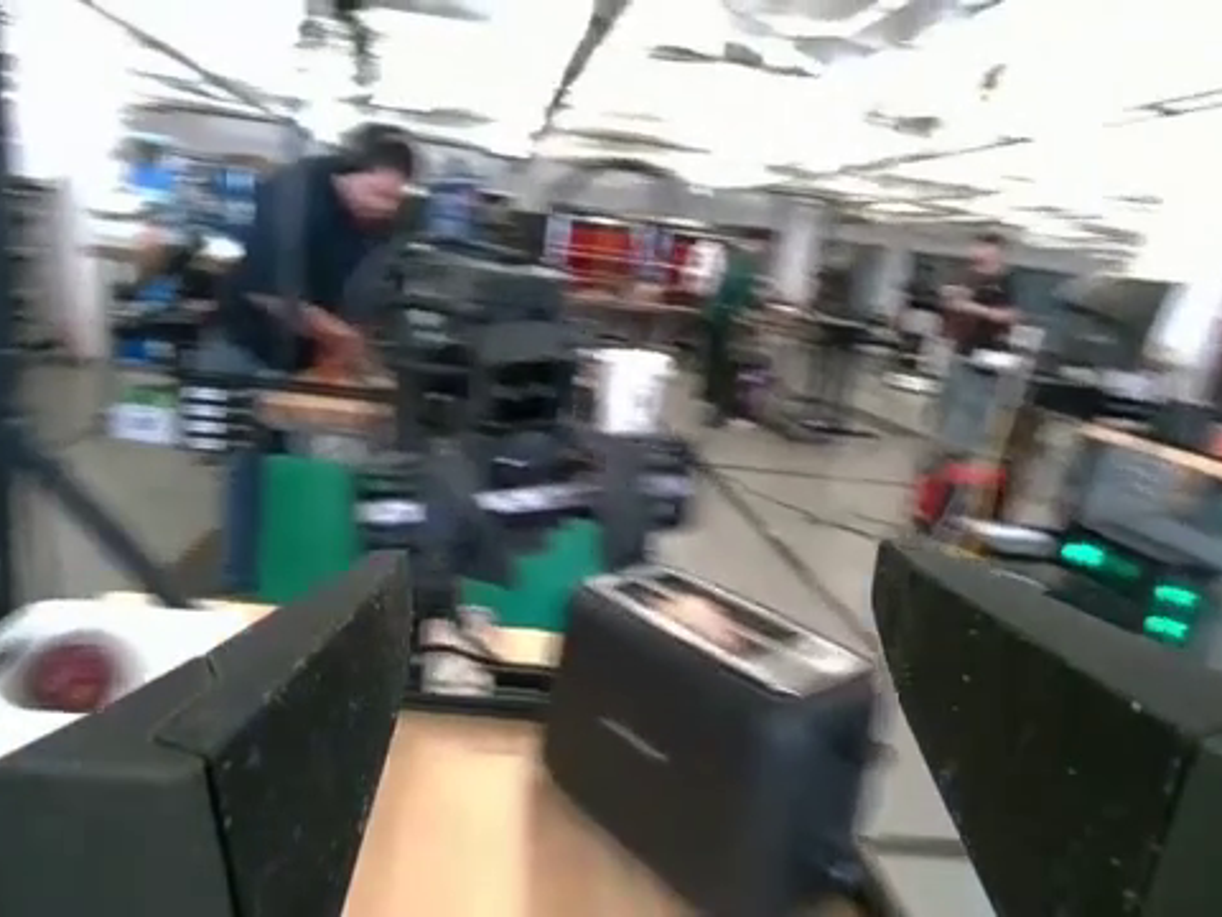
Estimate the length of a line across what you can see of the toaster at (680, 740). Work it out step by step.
True size: about 25.2 cm
Endpoints: (545, 735), (871, 749)
Apparent size = sqrt((871 - 545)^2 + (749 - 735)^2) = 326 px
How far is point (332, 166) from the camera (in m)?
2.160
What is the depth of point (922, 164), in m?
5.488
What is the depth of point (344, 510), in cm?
201.8
